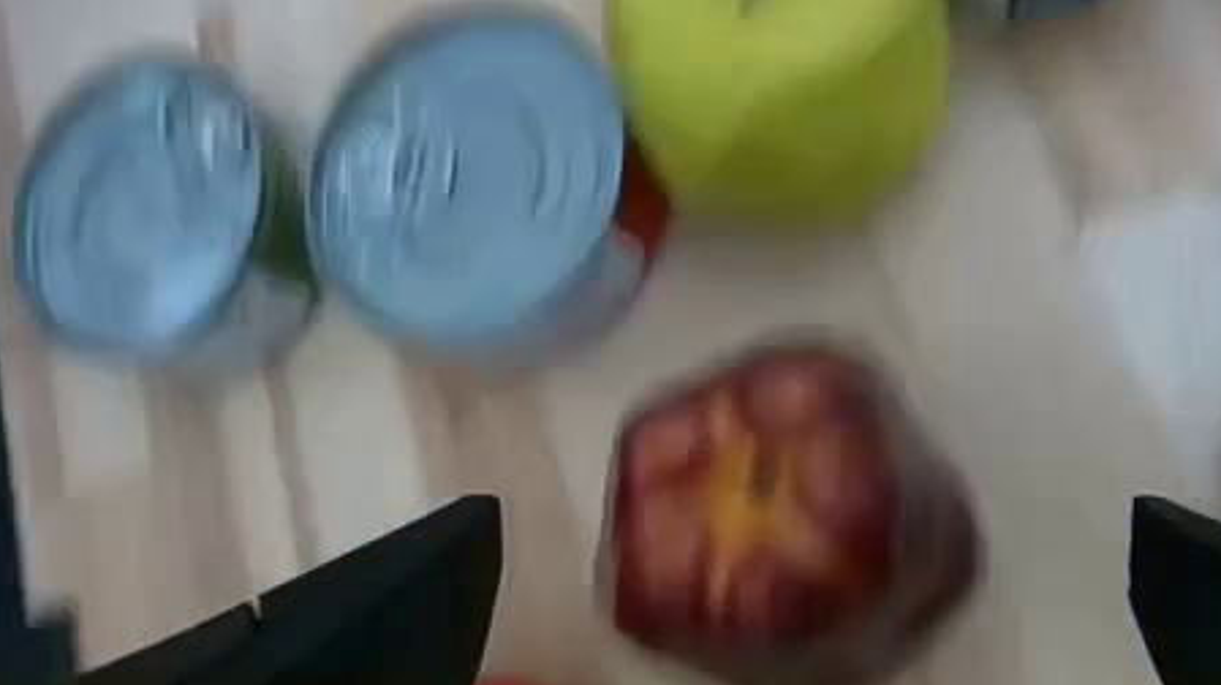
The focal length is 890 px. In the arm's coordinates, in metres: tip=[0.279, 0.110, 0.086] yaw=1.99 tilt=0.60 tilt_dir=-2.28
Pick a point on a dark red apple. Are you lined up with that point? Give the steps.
Dark red apple: at (779, 520)
Where the gripper would land if lowered straight down: (848, 533)
Error right in the image ≈ -0.010 m
Error up in the image ≈ 0.001 m
Image right, in the arm's axes = (cos(yaw), sin(yaw)) = (cos(1.99), sin(1.99)) = (-0.407, 0.913)
Image up, in the arm's axes = (-sin(yaw), cos(yaw)) = (-0.913, -0.407)
Move = error right × image right + error up × image up = -0.010 × (-0.407, 0.913) + 0.001 × (-0.913, -0.407) = (0.003, -0.010) m
Target = tip + move = (0.279, 0.110) + (0.003, -0.010) = (0.282, 0.100) m
Distance to move = √(0.003² + (-0.010)²) = 0.010 m
Lined up (within 0.02 m)? 0.010 < 0.02, so yes
